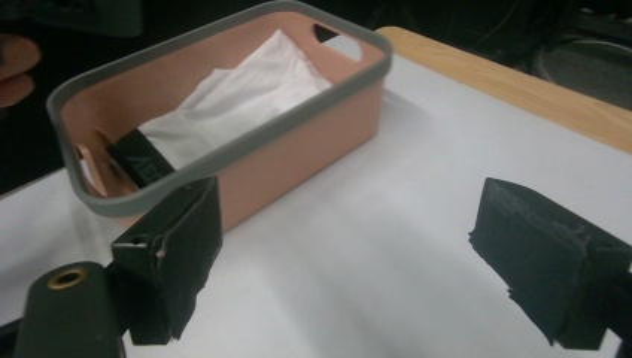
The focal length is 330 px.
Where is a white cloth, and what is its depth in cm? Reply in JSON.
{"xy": [245, 94], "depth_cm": 36.3}
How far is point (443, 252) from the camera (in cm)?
24.2
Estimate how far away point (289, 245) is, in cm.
26.1
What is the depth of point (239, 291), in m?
0.240
